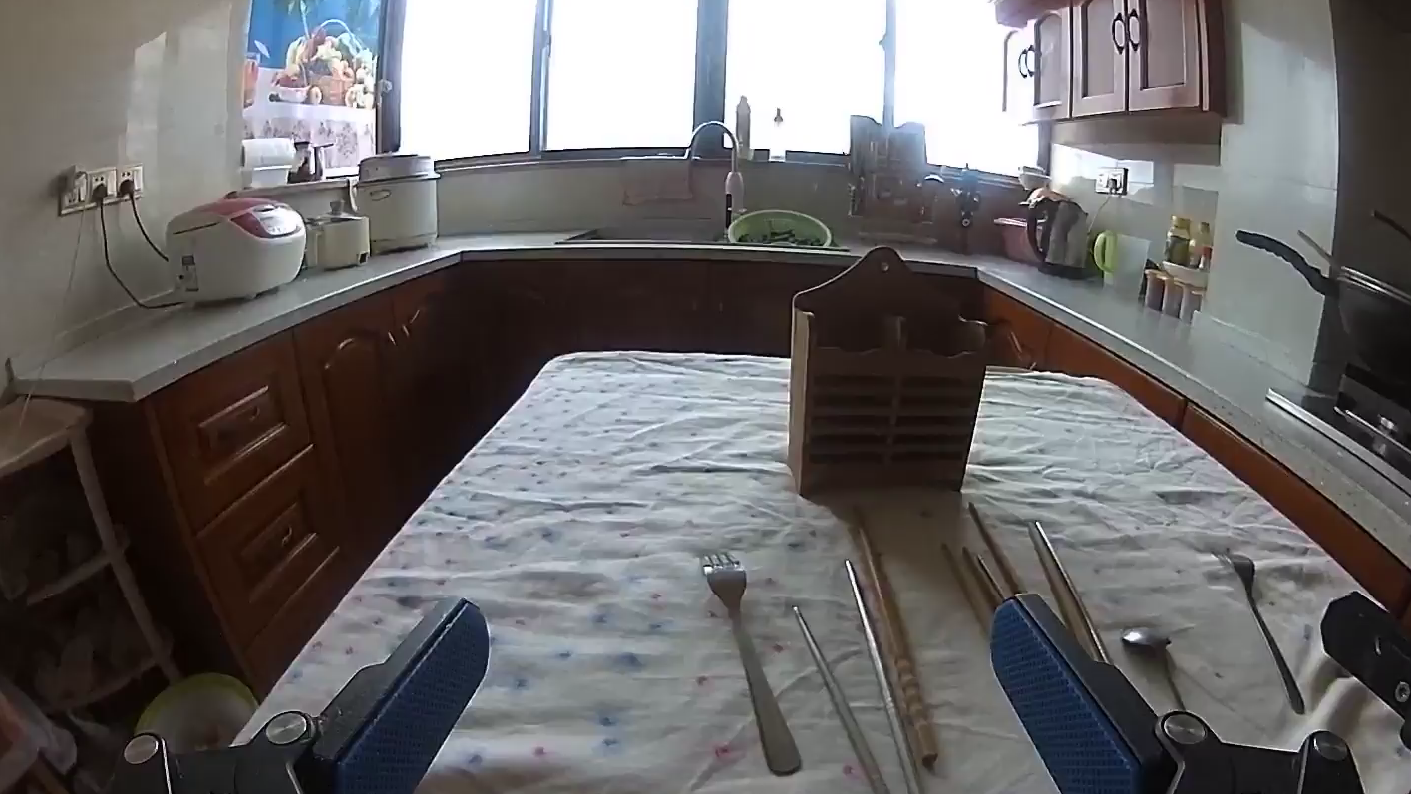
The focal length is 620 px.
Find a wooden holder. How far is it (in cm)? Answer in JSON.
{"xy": [887, 368], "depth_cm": 44.5}
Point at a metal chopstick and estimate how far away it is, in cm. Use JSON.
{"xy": [843, 710], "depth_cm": 27.2}
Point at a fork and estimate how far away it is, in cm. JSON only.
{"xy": [726, 576], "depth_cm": 35.4}
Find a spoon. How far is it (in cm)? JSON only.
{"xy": [1148, 642], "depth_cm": 29.3}
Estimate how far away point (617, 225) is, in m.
2.060
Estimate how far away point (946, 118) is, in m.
2.056
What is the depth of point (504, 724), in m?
0.249
